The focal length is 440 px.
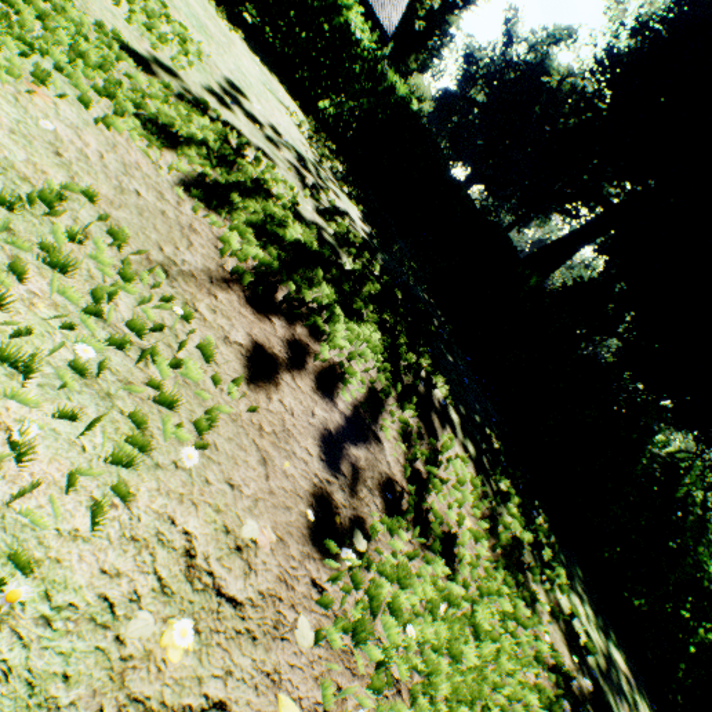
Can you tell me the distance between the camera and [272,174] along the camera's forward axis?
4.85m

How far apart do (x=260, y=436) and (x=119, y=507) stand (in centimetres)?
88

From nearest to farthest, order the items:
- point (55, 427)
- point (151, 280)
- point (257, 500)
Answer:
point (55, 427) → point (257, 500) → point (151, 280)

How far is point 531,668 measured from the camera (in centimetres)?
307

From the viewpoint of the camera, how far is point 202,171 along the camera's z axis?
3.54 m

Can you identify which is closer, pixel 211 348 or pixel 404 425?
pixel 211 348

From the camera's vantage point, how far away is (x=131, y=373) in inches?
73.4

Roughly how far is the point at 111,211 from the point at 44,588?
6.23 ft

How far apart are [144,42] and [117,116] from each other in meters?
2.07

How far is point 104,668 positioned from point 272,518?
33.7 inches

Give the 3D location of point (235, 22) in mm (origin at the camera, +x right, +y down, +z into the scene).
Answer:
(-2539, -7040, 9156)

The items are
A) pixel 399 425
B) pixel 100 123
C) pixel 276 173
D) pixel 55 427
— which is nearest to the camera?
pixel 55 427

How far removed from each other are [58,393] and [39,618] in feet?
2.26

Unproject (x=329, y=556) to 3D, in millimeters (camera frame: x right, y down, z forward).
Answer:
(-127, 975, 2206)

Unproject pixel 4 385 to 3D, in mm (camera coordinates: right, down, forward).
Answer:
(-1046, 85, 1375)

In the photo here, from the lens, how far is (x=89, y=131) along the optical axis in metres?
2.70

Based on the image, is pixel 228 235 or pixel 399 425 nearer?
pixel 228 235

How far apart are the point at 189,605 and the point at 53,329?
110 cm

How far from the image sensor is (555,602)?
14.4 ft

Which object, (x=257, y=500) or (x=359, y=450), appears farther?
(x=359, y=450)

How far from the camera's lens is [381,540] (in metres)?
2.71

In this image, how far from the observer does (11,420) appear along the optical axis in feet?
4.62

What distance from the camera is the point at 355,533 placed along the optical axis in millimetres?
2336
